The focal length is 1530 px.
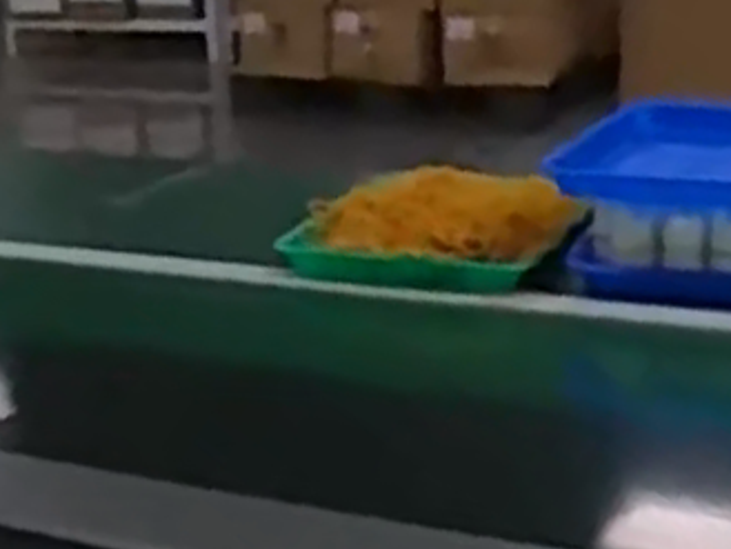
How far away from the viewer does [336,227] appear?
4.730ft

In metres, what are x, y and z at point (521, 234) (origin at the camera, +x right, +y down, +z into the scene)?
(0.133, -0.036, 1.344)

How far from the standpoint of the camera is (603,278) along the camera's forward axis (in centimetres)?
133.2

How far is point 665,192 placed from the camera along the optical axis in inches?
50.26

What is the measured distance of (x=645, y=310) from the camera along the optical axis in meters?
1.334

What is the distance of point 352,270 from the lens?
4.551ft

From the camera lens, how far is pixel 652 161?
4.814 feet

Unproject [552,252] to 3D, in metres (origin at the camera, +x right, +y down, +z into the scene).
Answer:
(0.161, -0.020, 1.352)

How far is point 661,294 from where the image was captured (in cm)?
130.8

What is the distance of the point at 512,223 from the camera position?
1339 millimetres

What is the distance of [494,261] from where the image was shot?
134.0 centimetres
